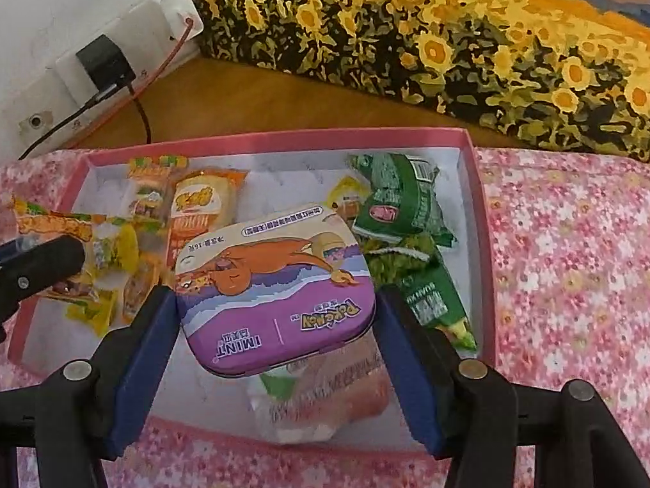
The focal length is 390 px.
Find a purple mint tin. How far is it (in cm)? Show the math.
Location: (271, 291)
Opposite edges: (181, 319), (364, 259)
Size in pixels = sqrt((364 - 181)^2 + (319 - 259)^2) = 193 px
True size: about 5.8 cm
Distance = focal length * true size / size in pixels = 390 * 5.8 / 193 = 11.7 cm
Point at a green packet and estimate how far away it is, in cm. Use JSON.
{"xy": [403, 207], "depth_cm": 18.4}
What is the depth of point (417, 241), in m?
0.17
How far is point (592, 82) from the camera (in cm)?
18.6
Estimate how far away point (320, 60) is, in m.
0.34
